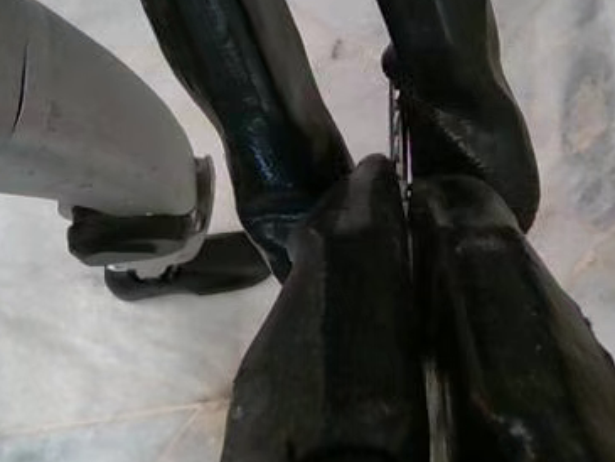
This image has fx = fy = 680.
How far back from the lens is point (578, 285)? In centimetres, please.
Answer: Roughly 74.8 centimetres from the viewpoint.
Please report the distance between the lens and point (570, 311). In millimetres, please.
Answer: 63 millimetres from the camera.
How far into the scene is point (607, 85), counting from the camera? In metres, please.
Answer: Looks like 0.817 metres.
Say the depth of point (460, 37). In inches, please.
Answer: I'd estimate 3.7 inches.
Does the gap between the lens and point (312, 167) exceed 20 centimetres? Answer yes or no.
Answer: no
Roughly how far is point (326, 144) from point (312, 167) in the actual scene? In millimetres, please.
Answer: About 6 millimetres.
